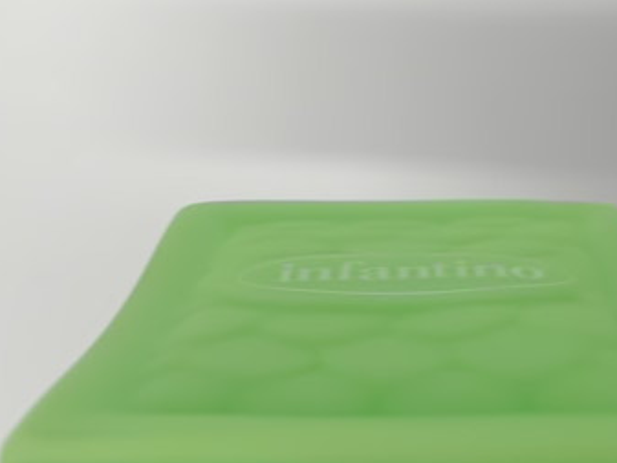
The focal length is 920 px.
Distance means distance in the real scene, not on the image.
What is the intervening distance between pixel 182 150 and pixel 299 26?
0.047m

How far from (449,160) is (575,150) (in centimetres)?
3.4

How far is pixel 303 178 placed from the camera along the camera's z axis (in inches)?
10.11

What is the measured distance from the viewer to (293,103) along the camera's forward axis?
25.0 centimetres

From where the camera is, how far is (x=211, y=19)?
0.806 ft

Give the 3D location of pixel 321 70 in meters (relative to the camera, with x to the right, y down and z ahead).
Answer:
(0.003, -0.043, 0.246)

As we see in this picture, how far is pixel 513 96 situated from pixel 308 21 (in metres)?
0.058

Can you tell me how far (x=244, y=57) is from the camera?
0.248 m

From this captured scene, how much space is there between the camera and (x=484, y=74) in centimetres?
24.1

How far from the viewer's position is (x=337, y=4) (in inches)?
9.45

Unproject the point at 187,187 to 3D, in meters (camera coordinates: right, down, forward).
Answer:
(-0.033, -0.012, 0.262)

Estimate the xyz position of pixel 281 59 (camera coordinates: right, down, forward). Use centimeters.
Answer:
(-0.7, -4.6, 24.7)

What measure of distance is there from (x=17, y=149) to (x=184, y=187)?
0.046 m

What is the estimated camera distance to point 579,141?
24.3cm

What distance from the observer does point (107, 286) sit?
0.275 metres

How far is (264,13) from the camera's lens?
0.798 feet

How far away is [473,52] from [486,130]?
22 millimetres

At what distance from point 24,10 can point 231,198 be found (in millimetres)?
72
